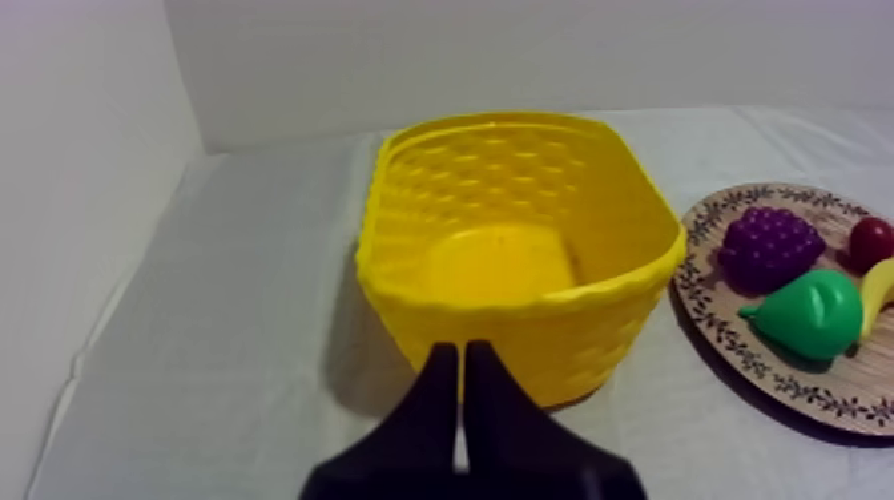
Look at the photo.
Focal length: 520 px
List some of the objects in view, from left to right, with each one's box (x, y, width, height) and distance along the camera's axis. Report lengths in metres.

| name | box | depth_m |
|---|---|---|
| yellow plastic basket | [357, 112, 328, 294] | 0.464 |
| round patterned plate | [673, 184, 221, 252] | 0.278 |
| purple toy grapes | [717, 207, 109, 87] | 0.357 |
| green toy pear | [740, 269, 122, 91] | 0.287 |
| red toy fruit | [849, 217, 45, 56] | 0.357 |
| yellow toy banana | [861, 258, 33, 82] | 0.313 |

